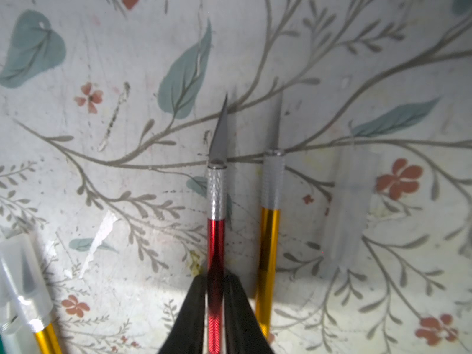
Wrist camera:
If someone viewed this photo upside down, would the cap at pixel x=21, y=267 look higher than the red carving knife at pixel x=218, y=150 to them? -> Yes
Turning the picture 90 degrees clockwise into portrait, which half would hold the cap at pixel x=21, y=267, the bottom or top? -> Top
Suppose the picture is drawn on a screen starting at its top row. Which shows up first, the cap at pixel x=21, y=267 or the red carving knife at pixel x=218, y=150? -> The red carving knife
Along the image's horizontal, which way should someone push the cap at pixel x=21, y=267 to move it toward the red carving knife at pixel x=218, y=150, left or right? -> Right
